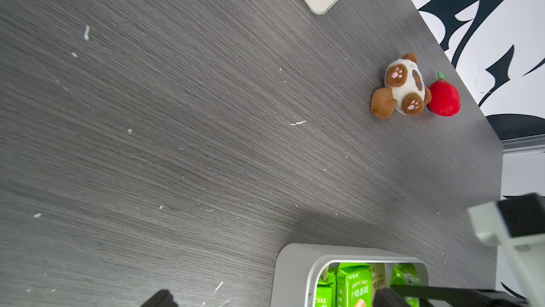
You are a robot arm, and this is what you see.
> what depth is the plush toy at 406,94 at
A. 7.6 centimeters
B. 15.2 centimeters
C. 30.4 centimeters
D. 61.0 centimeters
C.
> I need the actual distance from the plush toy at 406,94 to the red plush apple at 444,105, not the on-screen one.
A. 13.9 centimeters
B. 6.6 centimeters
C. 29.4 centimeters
A.
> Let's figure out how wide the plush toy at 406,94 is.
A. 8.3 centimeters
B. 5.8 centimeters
A.
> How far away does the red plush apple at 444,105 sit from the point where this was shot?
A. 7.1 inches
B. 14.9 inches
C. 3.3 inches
B.
